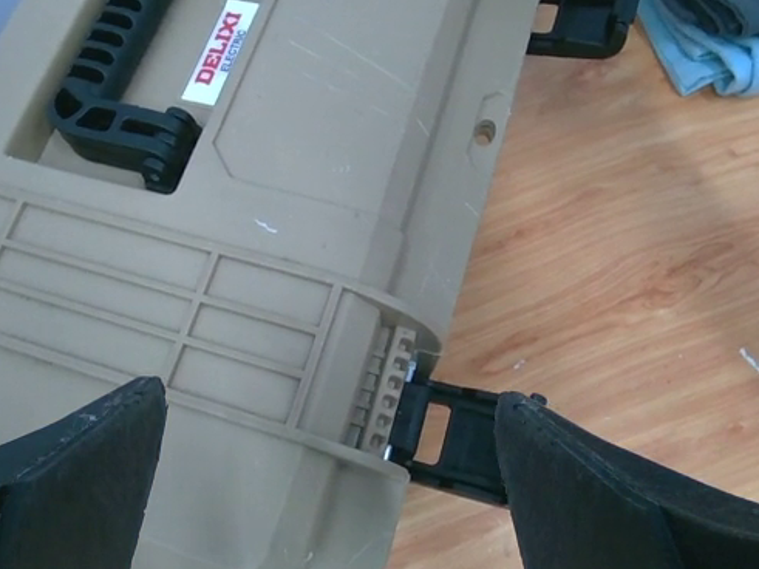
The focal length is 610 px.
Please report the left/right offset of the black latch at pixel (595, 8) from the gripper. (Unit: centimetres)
right 14.6 centimetres
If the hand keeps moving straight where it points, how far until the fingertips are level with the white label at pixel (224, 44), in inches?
roughly 7.6 inches
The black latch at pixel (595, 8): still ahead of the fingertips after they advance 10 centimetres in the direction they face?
yes
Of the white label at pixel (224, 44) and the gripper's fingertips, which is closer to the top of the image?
the white label at pixel (224, 44)
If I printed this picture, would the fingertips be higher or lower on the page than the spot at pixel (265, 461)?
higher
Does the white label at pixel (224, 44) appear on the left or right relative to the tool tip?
left
